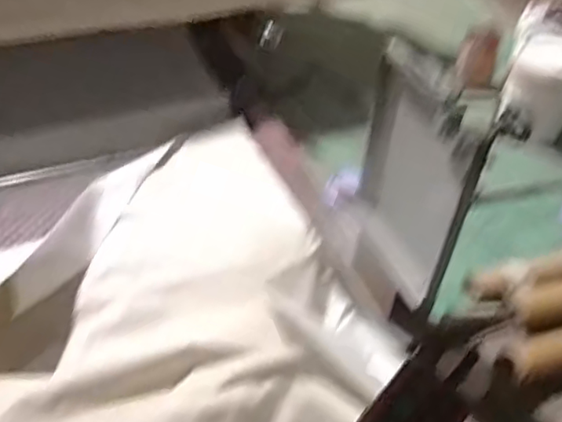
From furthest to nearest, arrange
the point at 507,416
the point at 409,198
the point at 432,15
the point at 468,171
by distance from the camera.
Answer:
the point at 432,15
the point at 507,416
the point at 409,198
the point at 468,171

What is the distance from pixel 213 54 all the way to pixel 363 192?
40.64 inches

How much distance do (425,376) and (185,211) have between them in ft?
5.307

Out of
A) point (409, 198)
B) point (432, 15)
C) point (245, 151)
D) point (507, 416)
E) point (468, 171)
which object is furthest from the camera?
point (432, 15)

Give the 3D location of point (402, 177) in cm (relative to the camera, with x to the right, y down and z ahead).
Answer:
(31.0, -8.4, 153.7)

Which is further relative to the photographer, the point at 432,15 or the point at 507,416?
the point at 432,15

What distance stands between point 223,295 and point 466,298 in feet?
2.603

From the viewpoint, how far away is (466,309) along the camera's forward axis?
193.1cm

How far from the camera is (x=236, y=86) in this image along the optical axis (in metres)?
2.481

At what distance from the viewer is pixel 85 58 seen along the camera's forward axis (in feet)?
7.299

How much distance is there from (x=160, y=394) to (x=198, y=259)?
1.584 ft

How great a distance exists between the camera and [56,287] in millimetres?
1759

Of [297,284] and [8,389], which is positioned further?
[297,284]

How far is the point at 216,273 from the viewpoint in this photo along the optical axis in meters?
1.928

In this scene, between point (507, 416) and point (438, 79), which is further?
point (507, 416)

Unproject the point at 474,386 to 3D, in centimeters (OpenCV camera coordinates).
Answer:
(57.8, 52.2, 179.4)

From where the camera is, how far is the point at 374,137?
1.636 metres

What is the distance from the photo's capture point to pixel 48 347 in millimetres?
1664

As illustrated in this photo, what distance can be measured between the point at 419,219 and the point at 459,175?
0.218 meters

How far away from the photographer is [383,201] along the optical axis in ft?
5.419

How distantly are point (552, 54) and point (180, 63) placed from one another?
1.504 metres

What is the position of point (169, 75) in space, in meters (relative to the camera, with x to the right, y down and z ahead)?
(-0.448, -0.549, 2.428)

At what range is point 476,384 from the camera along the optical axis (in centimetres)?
179.3
